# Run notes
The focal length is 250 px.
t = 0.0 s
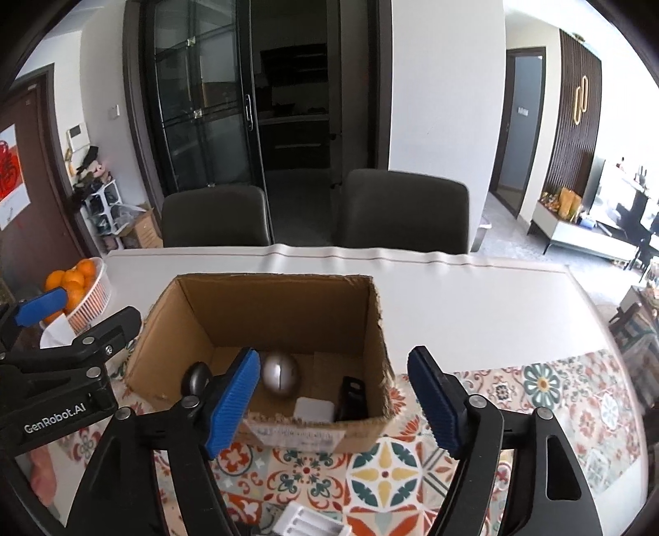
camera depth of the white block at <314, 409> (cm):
26.0
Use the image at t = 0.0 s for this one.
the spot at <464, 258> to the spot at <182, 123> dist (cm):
165.3
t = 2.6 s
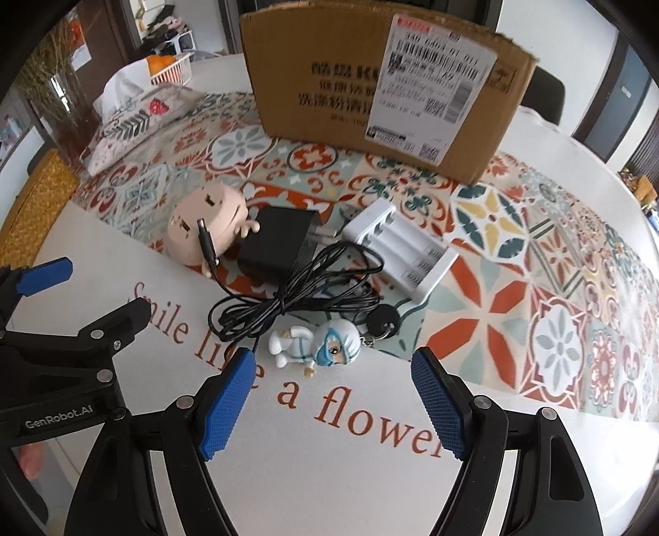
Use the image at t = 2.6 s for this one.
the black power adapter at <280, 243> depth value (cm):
15.5
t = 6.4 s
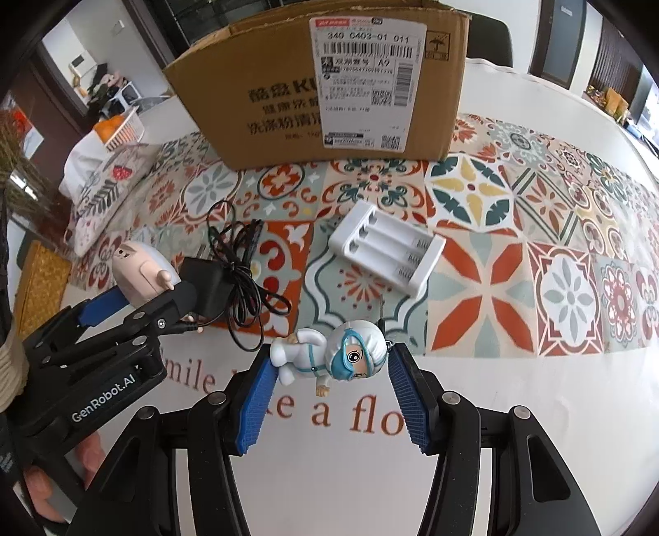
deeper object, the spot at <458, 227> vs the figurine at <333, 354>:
spot at <458, 227>
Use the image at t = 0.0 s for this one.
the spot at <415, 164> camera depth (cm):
116.1
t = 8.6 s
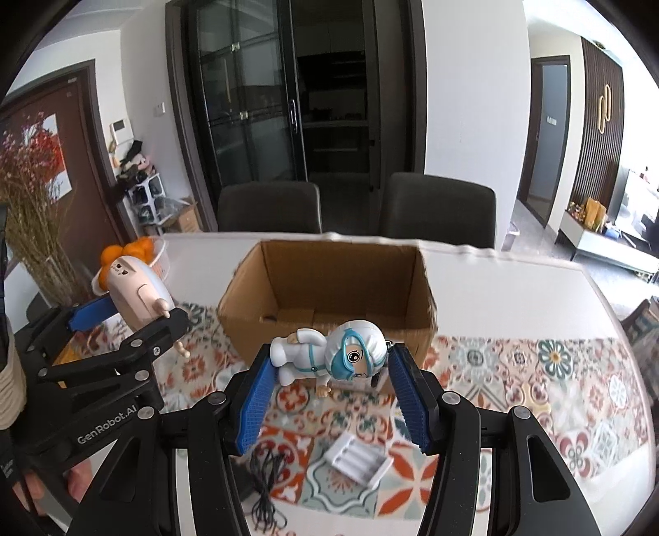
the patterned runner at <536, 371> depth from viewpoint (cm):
31.1
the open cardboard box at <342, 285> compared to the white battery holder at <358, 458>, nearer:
white battery holder
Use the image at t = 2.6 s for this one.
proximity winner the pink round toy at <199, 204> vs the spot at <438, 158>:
pink round toy at <199, 204>
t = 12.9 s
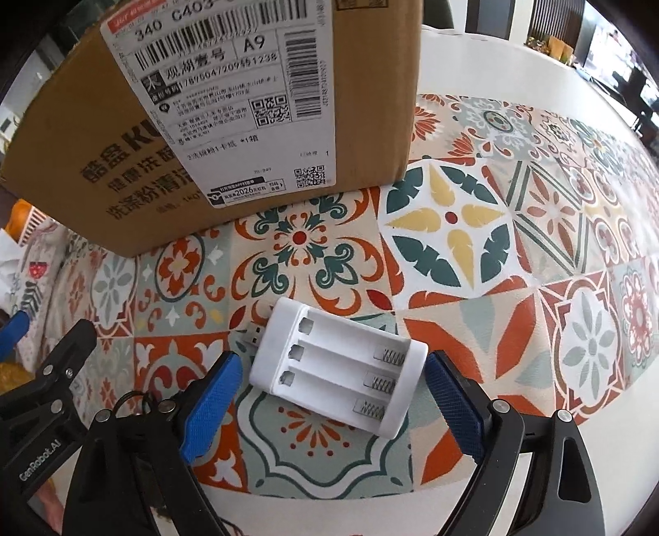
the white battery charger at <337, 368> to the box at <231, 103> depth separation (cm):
4.1
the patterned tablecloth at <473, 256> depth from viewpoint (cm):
12.9
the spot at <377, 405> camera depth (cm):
10.6
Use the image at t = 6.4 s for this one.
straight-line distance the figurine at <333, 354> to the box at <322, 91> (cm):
18.3
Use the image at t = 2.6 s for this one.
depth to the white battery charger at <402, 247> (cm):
17.8
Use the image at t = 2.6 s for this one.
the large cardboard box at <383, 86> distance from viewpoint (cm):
15.3
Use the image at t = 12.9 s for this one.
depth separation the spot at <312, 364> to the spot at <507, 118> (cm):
4.3
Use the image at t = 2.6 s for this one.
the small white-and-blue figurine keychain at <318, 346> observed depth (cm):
13.5
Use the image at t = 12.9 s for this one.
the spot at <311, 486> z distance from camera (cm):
10.4
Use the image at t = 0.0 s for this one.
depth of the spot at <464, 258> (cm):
52.8
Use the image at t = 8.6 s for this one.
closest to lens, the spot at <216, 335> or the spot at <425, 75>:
spot at <216, 335>
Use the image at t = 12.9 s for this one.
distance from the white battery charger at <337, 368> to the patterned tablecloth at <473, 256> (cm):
9.6
